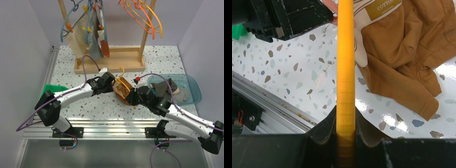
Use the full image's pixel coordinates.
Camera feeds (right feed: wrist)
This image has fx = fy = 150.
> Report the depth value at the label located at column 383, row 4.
0.238 metres
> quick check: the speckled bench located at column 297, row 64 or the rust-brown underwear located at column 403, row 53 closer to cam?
the rust-brown underwear
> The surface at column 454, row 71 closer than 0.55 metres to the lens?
yes
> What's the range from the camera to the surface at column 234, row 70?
0.481 metres
